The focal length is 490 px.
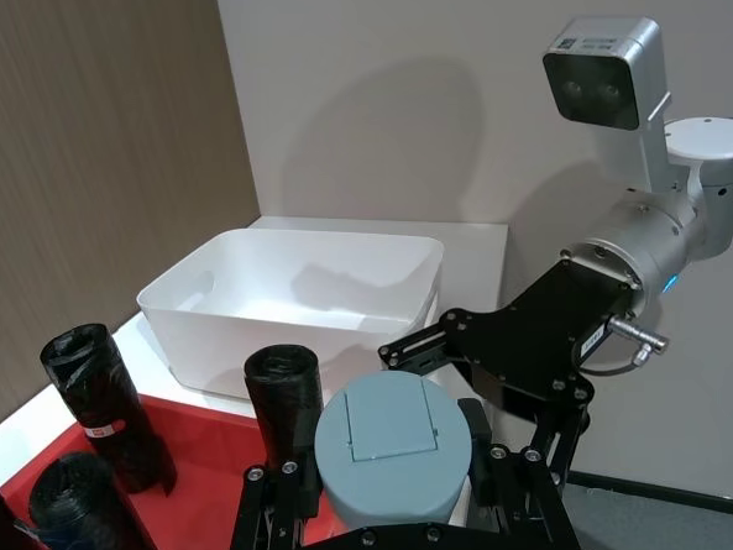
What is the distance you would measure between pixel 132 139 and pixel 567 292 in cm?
63.0

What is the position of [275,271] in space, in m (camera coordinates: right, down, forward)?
(-0.123, -0.005, 0.658)

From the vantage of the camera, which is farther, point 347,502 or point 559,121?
point 559,121

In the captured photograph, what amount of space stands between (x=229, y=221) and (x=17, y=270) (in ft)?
1.32

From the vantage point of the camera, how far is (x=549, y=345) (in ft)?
0.79

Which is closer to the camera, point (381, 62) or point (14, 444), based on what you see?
point (14, 444)

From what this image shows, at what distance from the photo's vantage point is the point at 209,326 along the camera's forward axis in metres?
0.47

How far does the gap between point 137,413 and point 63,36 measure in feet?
1.50

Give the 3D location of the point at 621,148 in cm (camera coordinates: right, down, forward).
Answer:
(12.6, -6.2, 23.7)

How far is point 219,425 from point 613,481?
1049mm

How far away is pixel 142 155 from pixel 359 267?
0.36m

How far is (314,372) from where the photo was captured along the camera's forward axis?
31.0 cm

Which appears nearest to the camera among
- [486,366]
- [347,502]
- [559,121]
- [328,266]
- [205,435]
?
[347,502]

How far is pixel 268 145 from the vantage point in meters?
0.92

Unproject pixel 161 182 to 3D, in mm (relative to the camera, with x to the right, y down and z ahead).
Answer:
(-310, -140, 733)

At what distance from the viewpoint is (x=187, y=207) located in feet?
2.60

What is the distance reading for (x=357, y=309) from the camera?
2.151 feet

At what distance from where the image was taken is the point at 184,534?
1.280 feet

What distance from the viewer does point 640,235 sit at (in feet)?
0.89

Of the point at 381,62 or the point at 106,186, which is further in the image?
the point at 381,62

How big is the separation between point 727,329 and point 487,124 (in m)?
0.57

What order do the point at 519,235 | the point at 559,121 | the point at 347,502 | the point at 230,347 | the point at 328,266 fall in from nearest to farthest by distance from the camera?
the point at 347,502, the point at 230,347, the point at 328,266, the point at 559,121, the point at 519,235

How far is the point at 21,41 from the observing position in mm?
519
